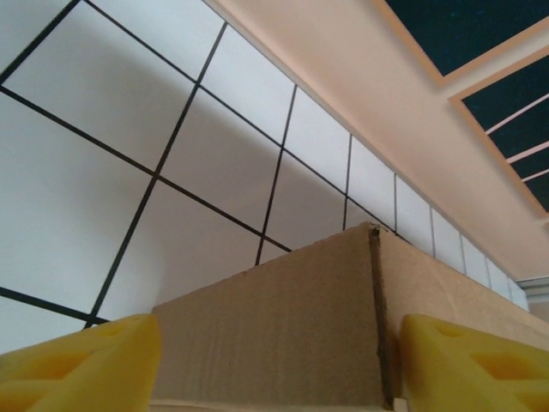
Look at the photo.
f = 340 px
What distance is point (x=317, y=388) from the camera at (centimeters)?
9.2 cm
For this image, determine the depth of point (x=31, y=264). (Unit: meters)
0.175 m
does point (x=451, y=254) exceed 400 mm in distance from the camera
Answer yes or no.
yes
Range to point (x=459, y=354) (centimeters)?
6.8 cm
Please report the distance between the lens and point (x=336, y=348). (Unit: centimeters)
9.4 cm
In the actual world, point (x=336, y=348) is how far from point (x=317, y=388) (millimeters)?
12 mm
